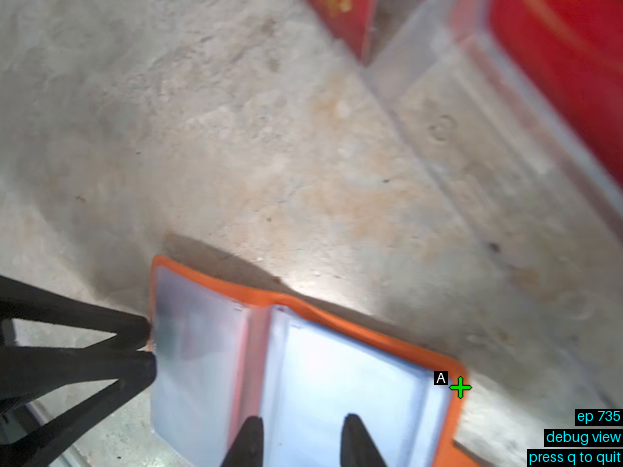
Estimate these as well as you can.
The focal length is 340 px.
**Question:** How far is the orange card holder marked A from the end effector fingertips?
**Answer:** Approx. 6.3 cm.

